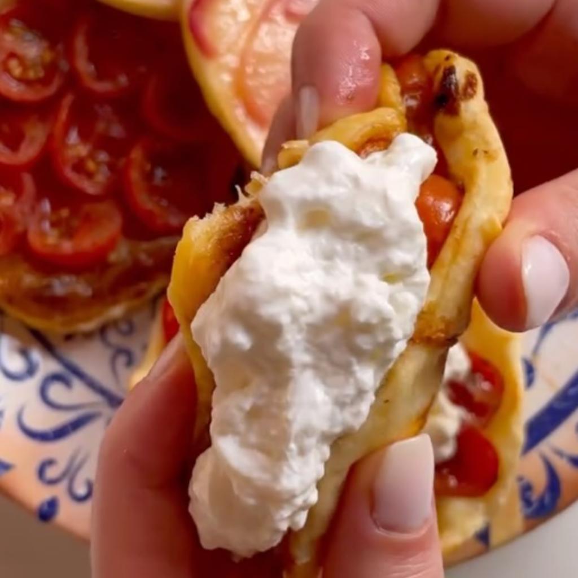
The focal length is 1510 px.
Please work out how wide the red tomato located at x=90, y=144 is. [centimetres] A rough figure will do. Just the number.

2

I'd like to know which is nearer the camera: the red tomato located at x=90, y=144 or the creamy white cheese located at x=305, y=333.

creamy white cheese

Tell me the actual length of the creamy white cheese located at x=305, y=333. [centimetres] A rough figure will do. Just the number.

6

